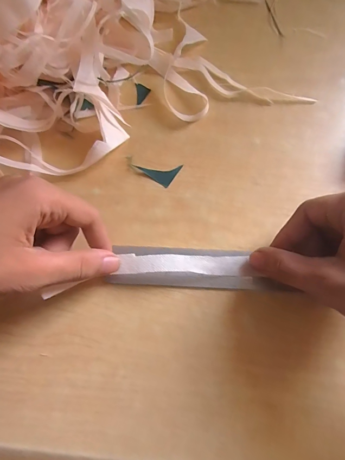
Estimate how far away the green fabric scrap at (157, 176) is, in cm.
25.8
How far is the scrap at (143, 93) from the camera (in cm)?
28.0
